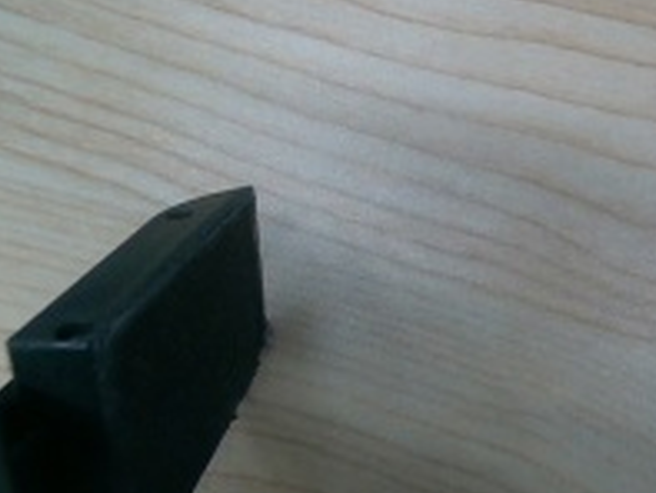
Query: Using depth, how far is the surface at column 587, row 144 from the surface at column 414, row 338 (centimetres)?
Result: 4.1 centimetres.
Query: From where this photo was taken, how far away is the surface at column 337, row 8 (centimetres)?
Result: 13.0 centimetres.
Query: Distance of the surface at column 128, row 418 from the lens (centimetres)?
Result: 6.7 centimetres.
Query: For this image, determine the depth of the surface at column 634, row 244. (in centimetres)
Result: 10.2 centimetres.
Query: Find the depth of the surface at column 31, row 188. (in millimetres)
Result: 125 millimetres.
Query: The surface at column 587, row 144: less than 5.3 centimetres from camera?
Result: No.
